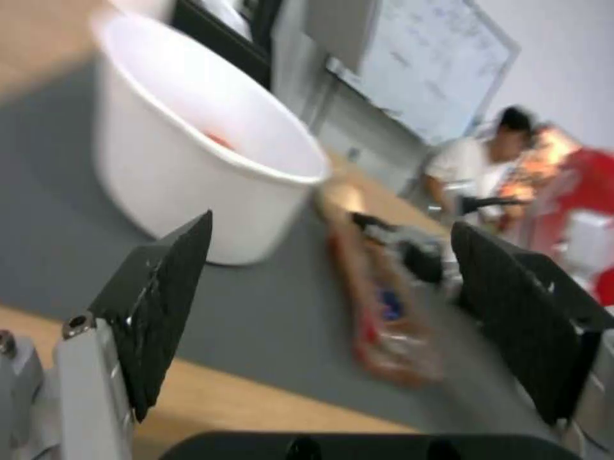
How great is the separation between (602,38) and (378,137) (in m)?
2.37

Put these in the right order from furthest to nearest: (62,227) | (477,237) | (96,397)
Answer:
(62,227), (477,237), (96,397)

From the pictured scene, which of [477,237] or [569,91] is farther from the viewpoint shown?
[569,91]

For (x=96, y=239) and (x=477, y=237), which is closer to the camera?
(x=477, y=237)

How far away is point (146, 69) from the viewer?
0.33 meters

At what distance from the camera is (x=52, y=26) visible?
411 millimetres

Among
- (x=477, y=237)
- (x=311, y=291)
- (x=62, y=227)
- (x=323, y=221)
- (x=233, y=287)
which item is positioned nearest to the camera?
(x=477, y=237)

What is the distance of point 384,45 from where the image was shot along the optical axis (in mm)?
2735

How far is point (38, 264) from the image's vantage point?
198mm

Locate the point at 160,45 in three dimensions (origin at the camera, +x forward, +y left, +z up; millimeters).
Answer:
(335, 155, 152)

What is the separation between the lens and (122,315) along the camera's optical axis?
74mm

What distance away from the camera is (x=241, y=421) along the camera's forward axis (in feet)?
0.70

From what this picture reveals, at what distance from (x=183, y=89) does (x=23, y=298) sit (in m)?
0.24

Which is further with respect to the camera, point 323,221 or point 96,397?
point 323,221

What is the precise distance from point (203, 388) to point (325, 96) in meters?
2.93

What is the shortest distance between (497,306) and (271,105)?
1.125ft

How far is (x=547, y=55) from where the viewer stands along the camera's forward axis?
10.147 ft

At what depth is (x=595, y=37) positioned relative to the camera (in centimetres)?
308.8

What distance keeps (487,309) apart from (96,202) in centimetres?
28.0

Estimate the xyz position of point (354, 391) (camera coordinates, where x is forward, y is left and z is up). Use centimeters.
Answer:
(28.6, -4.7, -11.0)

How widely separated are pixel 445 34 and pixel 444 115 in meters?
0.60

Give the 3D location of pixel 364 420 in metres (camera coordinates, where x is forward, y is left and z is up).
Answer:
(0.272, -0.053, -0.123)

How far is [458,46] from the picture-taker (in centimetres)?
284.3
